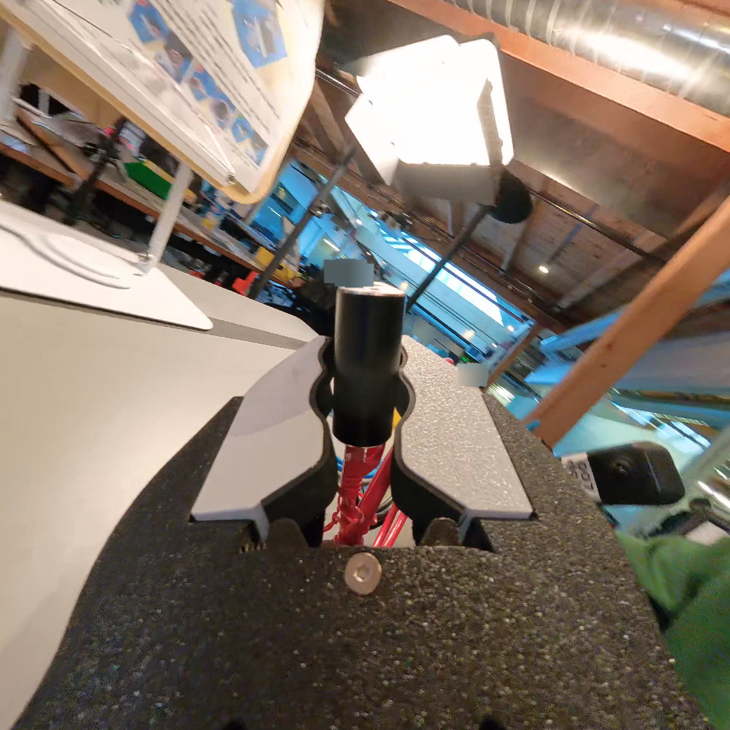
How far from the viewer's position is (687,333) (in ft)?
12.326

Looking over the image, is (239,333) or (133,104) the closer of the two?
(133,104)

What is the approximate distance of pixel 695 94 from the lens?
1.347 metres

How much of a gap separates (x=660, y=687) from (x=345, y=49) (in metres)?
4.576

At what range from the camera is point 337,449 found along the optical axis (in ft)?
1.120

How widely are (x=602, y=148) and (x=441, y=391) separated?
9.003 ft

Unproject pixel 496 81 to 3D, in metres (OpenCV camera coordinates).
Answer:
(0.201, -0.434, 0.468)

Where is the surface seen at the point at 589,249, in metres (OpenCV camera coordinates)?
(2.927, -1.507, 3.999)

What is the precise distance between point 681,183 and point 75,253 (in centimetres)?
280.4

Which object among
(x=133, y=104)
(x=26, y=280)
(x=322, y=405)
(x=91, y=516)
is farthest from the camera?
(x=133, y=104)

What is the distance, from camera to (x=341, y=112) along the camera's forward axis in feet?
16.342

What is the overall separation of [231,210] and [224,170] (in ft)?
17.762

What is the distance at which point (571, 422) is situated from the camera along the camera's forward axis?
65.29 inches

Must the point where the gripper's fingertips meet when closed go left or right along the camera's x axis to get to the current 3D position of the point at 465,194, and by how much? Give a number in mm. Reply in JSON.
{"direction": "right", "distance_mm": 225}

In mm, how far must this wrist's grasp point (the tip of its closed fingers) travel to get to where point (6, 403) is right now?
174

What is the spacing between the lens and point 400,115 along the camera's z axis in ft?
2.019

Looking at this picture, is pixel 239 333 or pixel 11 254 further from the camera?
pixel 239 333

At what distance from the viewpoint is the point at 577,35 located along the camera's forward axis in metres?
1.442

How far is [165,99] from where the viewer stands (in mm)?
302

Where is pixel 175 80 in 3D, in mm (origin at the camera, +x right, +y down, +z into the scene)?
(-187, -281, 302)

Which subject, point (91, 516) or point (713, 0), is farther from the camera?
point (713, 0)

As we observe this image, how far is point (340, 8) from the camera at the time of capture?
2.910 meters

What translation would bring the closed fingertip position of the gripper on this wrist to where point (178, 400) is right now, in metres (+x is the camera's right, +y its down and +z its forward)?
(-0.141, 0.037, 0.089)

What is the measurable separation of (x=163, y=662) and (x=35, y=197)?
2.056 m

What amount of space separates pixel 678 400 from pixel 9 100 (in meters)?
5.942

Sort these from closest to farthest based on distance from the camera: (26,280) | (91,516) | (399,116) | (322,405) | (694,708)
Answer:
(694,708) < (322,405) < (91,516) < (26,280) < (399,116)

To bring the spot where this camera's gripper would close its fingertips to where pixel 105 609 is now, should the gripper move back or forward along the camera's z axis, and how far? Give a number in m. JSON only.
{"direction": "back", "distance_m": 0.095}
